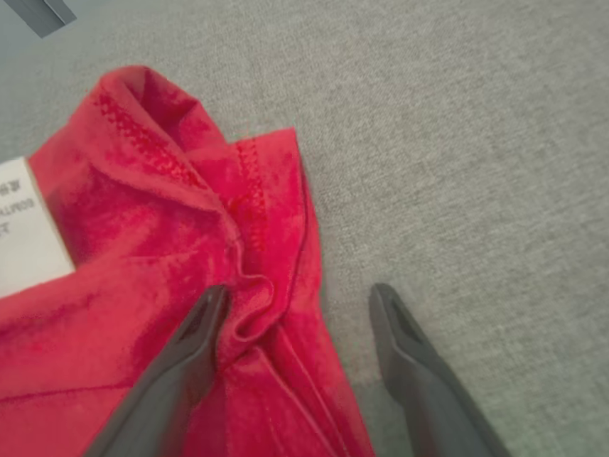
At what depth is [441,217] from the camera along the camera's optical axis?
97 mm

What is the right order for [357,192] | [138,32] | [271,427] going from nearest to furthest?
[271,427]
[357,192]
[138,32]

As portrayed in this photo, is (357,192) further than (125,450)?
Yes

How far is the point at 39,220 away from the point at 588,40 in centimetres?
17.0

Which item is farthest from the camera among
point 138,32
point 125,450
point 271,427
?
point 138,32

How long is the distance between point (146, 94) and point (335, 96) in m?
0.061

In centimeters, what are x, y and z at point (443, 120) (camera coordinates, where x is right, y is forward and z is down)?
(4.2, 11.1, -3.2)

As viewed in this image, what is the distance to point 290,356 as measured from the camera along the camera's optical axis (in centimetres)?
8.6

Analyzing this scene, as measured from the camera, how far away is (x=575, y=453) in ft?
0.225

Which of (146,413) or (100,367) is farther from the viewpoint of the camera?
(100,367)

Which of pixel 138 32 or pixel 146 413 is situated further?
pixel 138 32

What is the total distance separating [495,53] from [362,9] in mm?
55

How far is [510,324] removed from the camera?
0.082 metres

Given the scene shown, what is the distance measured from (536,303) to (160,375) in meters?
0.087

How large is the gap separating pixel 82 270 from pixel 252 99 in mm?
83

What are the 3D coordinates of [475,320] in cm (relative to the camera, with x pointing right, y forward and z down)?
(4.1, 8.3, 2.2)

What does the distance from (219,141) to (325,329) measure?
0.230 feet

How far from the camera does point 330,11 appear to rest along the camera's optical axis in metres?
0.148

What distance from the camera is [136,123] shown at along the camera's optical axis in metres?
0.099

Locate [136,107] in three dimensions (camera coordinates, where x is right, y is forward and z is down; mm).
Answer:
(-48, 101, -34)

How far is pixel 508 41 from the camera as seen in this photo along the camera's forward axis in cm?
11.9

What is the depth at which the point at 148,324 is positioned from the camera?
92 millimetres

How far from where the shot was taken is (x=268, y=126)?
0.413 ft
